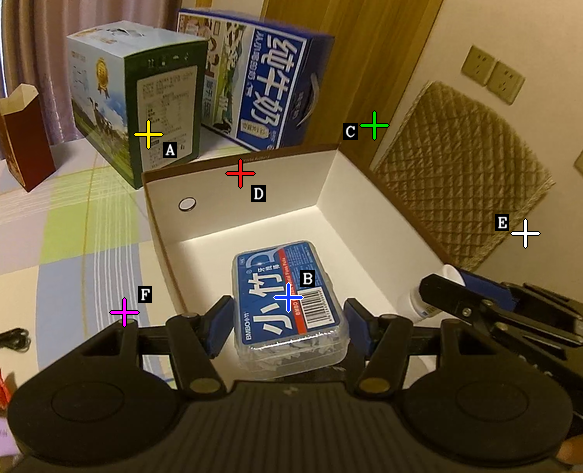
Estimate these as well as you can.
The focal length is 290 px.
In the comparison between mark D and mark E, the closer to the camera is mark D.
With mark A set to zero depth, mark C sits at 47.7 cm.
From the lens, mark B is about 14.2 cm away.
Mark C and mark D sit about 64.9 cm from each other.
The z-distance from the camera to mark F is 26.4 cm.
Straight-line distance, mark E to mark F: 81.6 cm.
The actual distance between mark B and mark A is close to 31.2 cm.
